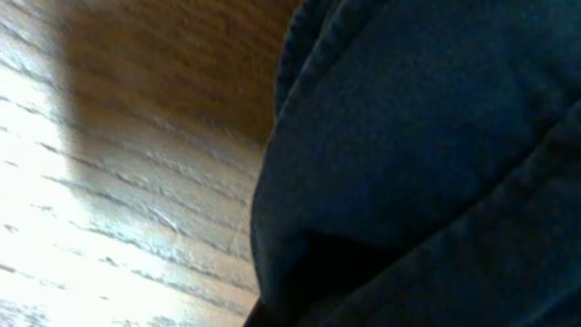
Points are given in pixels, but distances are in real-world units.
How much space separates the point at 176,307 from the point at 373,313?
72 mm

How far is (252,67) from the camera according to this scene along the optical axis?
0.375 feet

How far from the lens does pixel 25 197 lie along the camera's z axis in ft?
0.360

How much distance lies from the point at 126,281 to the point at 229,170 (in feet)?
0.129

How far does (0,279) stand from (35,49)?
56mm

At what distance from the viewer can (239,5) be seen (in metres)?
0.108

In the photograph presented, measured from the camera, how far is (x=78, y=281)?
121mm

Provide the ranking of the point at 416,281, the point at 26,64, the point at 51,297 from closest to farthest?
the point at 416,281
the point at 26,64
the point at 51,297

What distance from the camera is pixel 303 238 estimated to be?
0.293 feet

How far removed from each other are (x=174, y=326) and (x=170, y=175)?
4.5 cm

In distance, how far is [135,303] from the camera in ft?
0.420

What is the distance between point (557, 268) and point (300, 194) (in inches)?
1.80

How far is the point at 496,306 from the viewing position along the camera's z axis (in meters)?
0.077

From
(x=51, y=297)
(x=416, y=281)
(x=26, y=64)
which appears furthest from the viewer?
(x=51, y=297)

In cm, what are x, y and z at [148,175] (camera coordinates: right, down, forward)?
(-3.4, 0.3, 11.6)

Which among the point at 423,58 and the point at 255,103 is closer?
the point at 423,58

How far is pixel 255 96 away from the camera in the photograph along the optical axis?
117 mm

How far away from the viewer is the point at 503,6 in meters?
0.086

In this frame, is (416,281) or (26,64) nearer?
(416,281)

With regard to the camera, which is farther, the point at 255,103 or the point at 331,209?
the point at 255,103

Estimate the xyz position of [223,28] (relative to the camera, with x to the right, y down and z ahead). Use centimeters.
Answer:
(-1.5, -3.2, 10.9)

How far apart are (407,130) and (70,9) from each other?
0.242 ft

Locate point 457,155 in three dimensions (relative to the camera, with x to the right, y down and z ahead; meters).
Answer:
(0.030, -0.001, 0.084)
